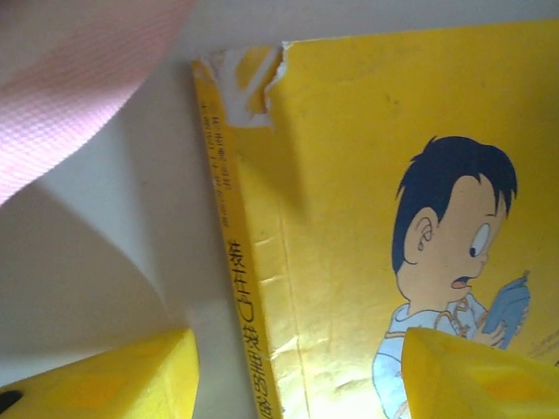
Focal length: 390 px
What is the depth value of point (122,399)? 6.3 centimeters
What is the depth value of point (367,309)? 9.6 centimeters
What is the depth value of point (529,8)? 11.8 centimeters
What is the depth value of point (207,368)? 10.3 centimeters
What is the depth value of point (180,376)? 8.3 centimeters
